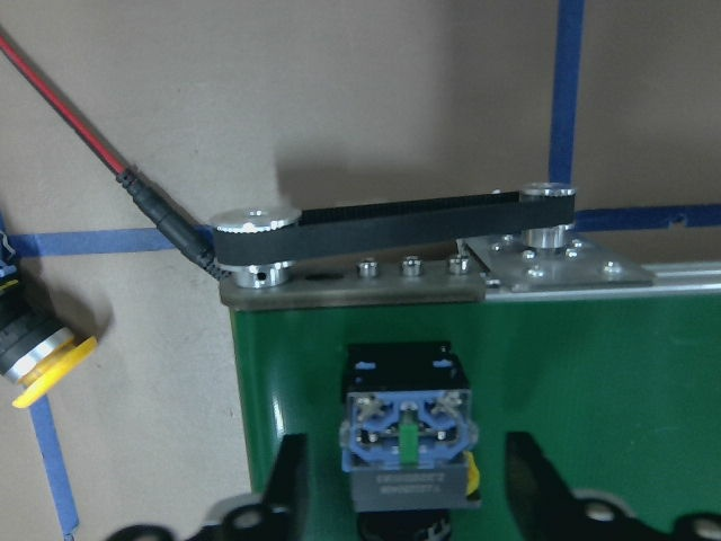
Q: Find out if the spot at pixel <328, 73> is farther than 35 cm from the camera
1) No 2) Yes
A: 1) No
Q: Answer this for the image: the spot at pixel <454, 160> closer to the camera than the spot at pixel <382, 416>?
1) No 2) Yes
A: 1) No
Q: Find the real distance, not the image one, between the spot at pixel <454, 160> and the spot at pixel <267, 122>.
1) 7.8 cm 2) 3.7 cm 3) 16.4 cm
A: 1) 7.8 cm
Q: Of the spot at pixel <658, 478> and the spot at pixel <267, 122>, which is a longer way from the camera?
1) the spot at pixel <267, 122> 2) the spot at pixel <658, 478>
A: 1) the spot at pixel <267, 122>
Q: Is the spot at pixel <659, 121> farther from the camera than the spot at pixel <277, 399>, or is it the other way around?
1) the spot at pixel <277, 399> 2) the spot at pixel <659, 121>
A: 2) the spot at pixel <659, 121>
